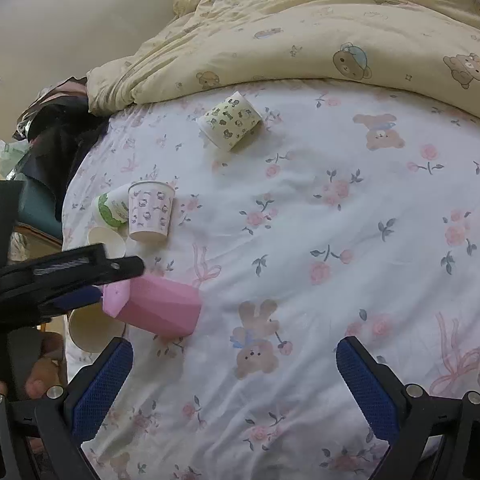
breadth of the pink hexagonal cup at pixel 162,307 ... 5.6 cm.
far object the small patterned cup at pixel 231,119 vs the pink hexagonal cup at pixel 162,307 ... The small patterned cup.
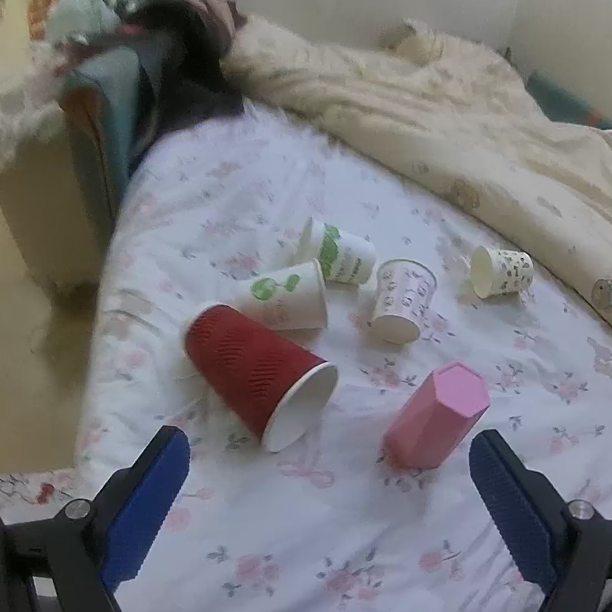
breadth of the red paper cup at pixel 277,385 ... 6.9 cm.
